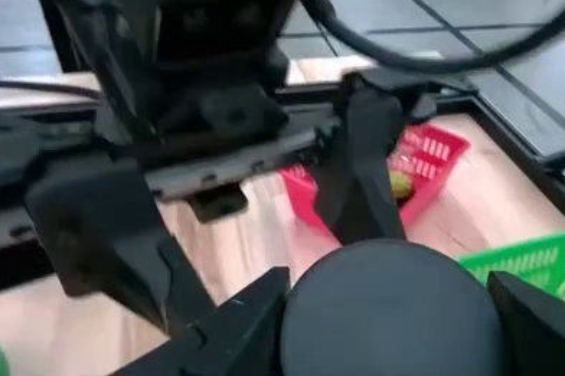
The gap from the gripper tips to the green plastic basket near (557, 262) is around 11.7 inches.
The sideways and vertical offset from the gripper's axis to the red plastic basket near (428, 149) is 2.8 inches to the right and 2.0 inches down.
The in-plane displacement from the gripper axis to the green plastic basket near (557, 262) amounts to 6.0 inches to the right and 4.3 inches down.
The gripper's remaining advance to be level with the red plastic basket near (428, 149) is 14.0 inches.
